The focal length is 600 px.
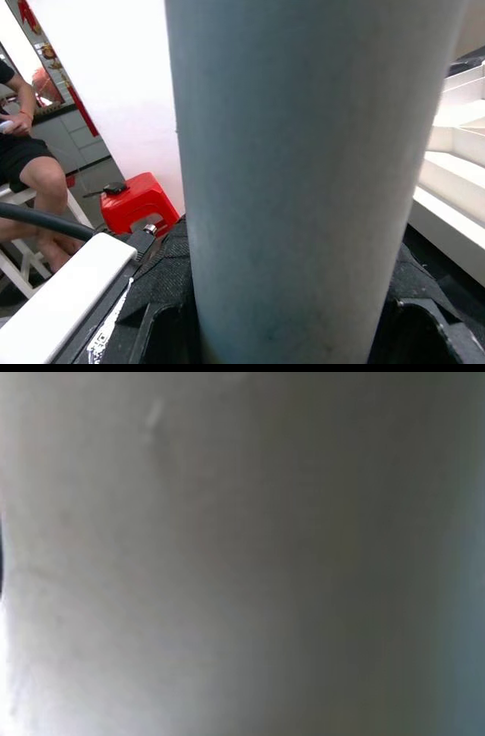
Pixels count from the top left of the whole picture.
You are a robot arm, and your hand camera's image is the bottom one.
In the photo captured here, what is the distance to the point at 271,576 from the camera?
0.052m

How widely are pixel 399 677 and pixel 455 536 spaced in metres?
0.014

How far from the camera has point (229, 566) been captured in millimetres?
51

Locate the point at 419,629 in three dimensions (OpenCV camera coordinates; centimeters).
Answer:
(1.7, 0.7, 5.9)

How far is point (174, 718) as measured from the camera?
0.054 meters

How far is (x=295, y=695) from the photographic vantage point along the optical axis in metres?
0.055

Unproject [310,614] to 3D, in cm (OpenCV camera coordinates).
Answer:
(0.6, 0.5, 5.4)

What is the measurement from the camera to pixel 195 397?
0.146 feet

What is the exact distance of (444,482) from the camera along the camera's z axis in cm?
5.4

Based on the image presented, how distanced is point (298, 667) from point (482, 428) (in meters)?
0.027

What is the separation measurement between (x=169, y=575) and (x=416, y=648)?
0.025 metres

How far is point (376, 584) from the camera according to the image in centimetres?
5.5

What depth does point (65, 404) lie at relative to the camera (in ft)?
0.156
